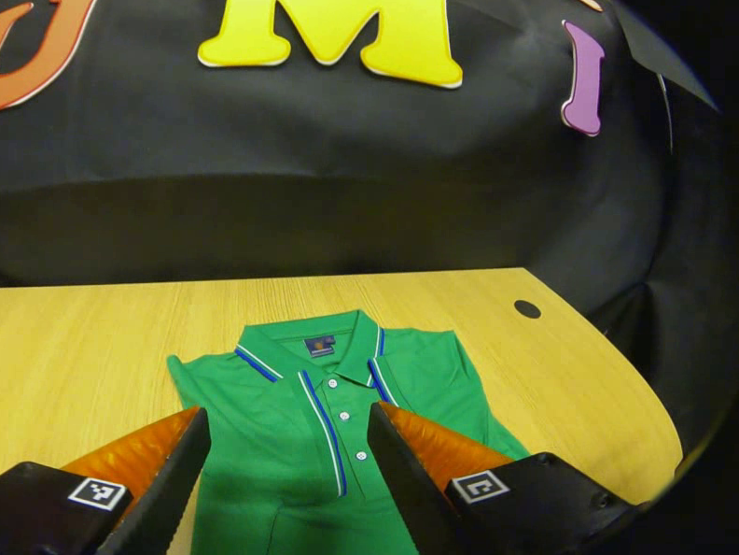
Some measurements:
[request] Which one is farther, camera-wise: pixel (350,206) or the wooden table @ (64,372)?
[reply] That's pixel (350,206).
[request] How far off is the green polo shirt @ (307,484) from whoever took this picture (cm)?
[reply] It's about 17.1 centimetres away.
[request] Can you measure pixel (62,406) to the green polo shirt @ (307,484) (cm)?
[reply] Best guess: 24.7 centimetres.
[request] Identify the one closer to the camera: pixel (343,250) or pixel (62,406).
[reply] Pretty sure it's pixel (62,406).
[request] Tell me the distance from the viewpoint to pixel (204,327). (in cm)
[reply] Around 30.1 centimetres.
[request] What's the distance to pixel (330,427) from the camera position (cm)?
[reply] Depth: 21.9 centimetres.
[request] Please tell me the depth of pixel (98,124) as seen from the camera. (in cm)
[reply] Roughly 18.8 centimetres.
